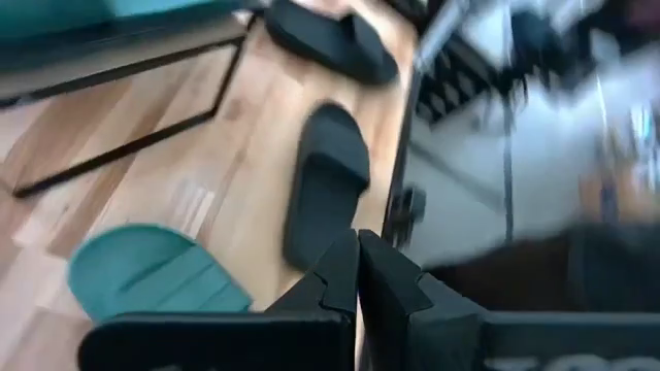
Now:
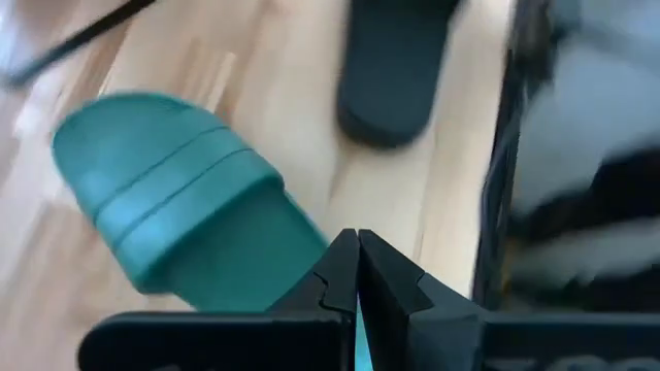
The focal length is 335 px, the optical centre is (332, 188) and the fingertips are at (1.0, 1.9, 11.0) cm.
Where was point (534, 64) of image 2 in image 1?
[402, 224]
